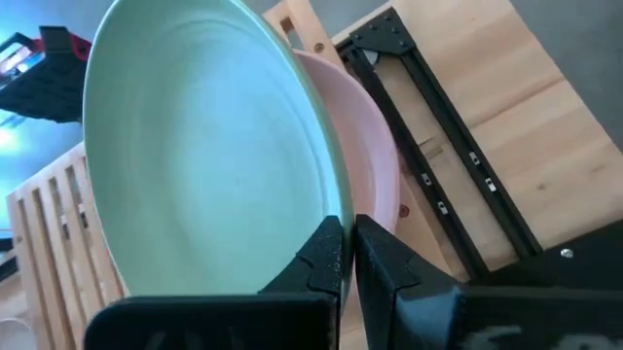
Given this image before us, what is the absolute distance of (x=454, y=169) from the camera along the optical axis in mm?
358

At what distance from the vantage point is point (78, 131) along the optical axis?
182.5cm

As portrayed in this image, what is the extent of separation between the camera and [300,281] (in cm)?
6.2

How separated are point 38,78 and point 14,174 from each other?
3.181 feet

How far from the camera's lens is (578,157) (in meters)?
0.322

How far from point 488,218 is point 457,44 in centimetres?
20.4

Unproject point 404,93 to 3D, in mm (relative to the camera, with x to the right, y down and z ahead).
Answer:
(106, -101, 385)

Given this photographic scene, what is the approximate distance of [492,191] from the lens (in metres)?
0.341

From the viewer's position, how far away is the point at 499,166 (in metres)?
0.341

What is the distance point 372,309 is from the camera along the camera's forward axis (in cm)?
7.7

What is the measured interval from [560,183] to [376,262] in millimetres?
346

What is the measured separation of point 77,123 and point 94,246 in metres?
1.975

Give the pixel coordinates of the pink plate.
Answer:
[375, 166]

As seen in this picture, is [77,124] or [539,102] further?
[77,124]

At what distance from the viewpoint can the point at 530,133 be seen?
13.29 inches

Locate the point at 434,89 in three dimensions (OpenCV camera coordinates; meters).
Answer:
(0.137, -0.101, 0.368)

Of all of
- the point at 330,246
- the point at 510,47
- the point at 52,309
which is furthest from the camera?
the point at 510,47

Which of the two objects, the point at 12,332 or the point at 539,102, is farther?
the point at 12,332
